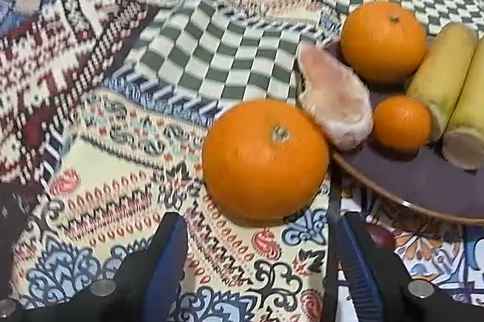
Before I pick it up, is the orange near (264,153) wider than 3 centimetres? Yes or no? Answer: yes
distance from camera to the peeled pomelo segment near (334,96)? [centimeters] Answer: approx. 19.8 centimetres
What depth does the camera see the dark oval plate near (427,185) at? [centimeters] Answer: approx. 19.2 centimetres
